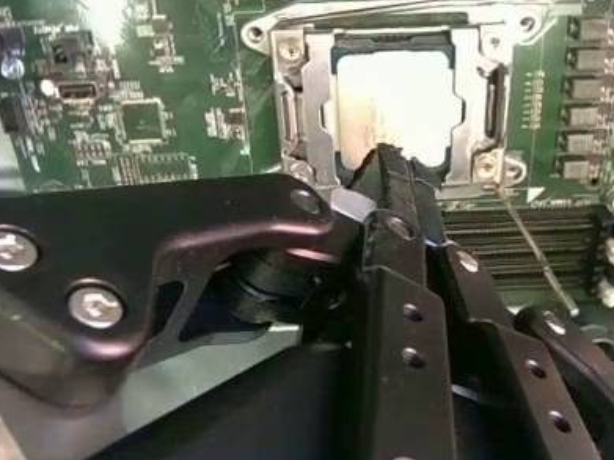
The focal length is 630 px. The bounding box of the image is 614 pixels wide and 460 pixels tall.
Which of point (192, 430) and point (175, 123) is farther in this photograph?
point (175, 123)

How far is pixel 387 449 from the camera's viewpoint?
0.212 feet

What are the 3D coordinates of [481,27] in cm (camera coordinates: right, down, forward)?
(5.9, -6.9, 20.6)

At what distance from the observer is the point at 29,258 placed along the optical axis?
0.07m

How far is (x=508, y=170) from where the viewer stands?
9.28 inches

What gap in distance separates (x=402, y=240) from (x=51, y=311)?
0.223 feet

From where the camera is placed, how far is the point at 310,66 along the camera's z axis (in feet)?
0.70

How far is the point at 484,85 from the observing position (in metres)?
0.21

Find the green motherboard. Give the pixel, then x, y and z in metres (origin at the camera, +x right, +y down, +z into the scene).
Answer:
[132,112], at (-0.064, -0.043, 0.233)

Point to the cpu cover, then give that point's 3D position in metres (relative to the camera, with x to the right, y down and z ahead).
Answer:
(302,115), at (-0.001, -0.041, 0.224)

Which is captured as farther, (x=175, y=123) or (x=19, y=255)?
(x=175, y=123)

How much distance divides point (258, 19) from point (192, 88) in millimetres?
35

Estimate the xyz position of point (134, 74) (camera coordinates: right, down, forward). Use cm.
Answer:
(-6.1, -5.6, 22.6)

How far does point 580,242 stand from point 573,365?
15.5cm

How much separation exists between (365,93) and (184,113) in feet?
0.22

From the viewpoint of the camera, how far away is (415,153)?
0.23m

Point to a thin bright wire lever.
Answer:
(539, 255)

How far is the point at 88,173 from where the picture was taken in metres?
0.25

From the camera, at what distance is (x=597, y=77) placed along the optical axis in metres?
0.21

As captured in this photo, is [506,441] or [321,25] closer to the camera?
[506,441]
